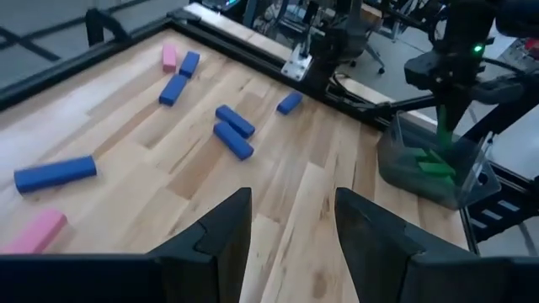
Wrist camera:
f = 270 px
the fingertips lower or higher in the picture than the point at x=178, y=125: lower
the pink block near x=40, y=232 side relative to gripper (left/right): left
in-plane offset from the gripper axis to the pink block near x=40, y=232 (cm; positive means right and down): -24.2, 11.1
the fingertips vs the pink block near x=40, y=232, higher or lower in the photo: higher
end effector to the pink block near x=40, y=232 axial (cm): 13.0
